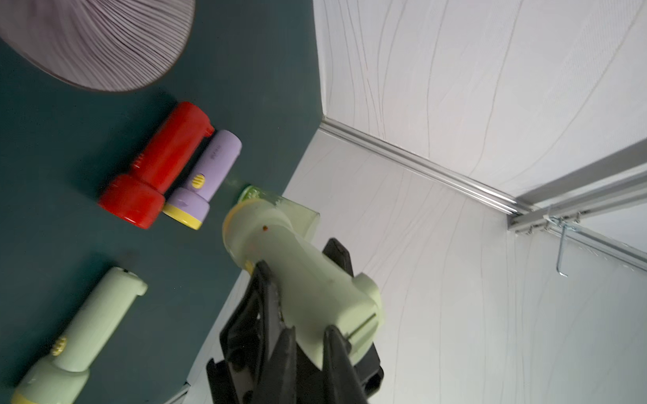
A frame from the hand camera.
Q: Going by depth from the camera, is the surface at 604,35 the nearer one relative to the surface at 129,157?
A: No.
Q: dist the surface at 510,346 to the surface at 370,148 in centimetres? Round it. Spell it out.
A: Fifty-five centimetres.
Q: Please verify whether the lens is less than 77 centimetres from the surface at 347,27.
A: Yes.
